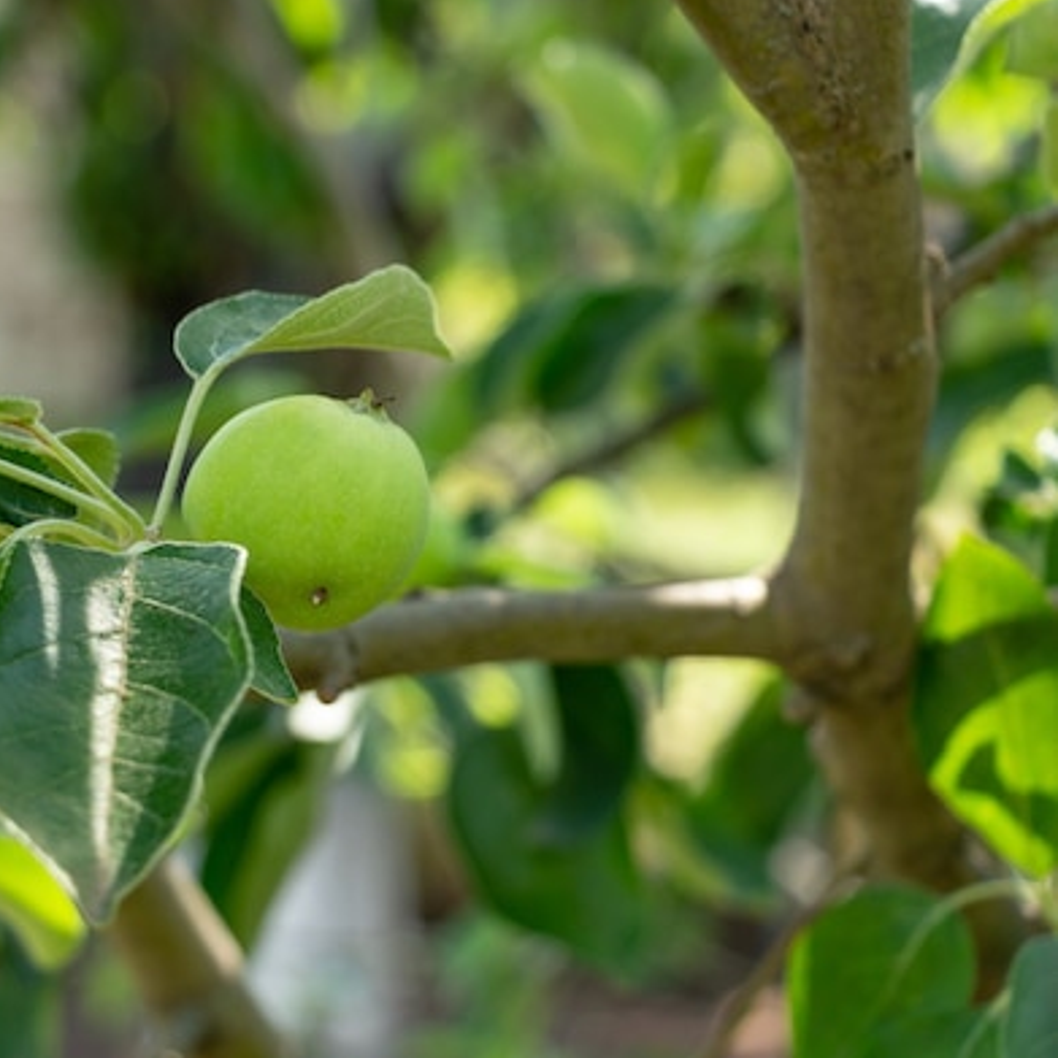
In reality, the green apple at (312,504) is 45 mm wide.
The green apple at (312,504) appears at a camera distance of 602 mm.
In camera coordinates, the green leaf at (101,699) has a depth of 537 mm.
